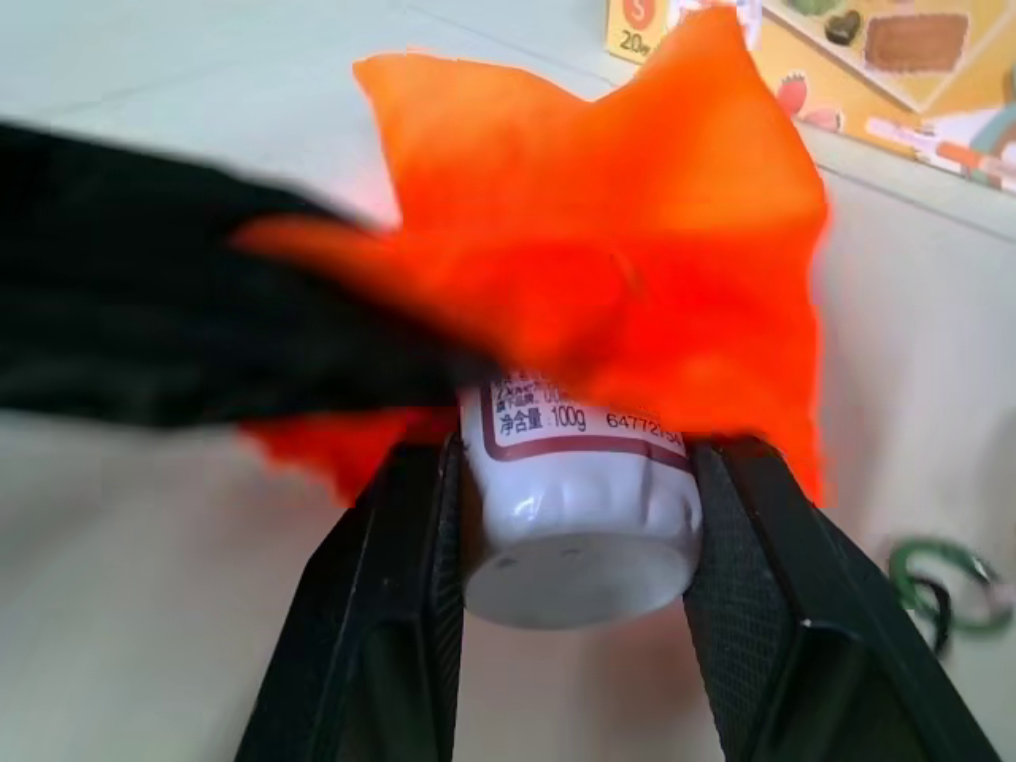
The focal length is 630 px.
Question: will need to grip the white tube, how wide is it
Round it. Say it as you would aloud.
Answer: Three centimetres

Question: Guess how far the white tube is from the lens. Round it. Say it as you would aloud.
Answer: Seven centimetres

